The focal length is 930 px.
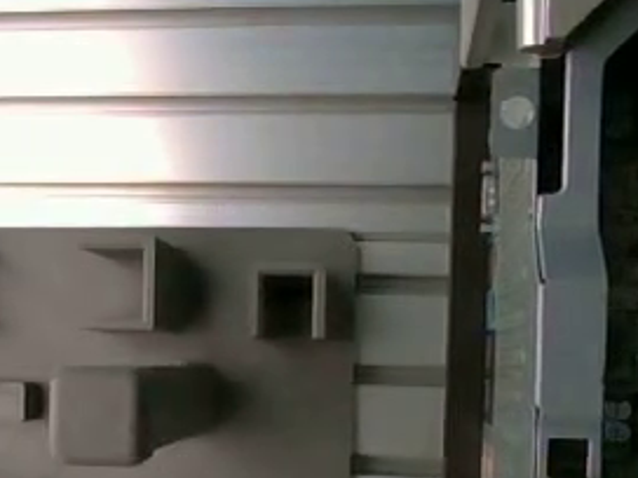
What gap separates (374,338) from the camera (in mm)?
409

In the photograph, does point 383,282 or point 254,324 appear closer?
point 254,324

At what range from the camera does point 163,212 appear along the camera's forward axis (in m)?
0.426

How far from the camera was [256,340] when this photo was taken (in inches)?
16.04

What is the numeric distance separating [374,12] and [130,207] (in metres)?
0.139

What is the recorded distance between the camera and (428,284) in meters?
0.409

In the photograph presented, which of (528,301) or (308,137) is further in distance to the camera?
(308,137)

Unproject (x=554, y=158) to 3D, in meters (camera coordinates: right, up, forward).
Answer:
(0.063, 0.021, 0.258)

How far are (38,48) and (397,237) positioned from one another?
18.8 centimetres

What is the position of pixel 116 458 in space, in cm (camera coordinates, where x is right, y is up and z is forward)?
(-6.0, -6.4, 26.7)

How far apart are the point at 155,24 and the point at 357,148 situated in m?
0.109

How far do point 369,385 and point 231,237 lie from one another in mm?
89

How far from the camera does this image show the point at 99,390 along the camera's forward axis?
0.270m

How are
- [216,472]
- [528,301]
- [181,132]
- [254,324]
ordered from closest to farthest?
[528,301] < [254,324] < [216,472] < [181,132]

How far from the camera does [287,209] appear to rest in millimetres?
420

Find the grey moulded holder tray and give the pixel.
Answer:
[106,462]

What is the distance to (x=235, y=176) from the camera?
0.424 meters

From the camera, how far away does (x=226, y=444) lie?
1.323ft
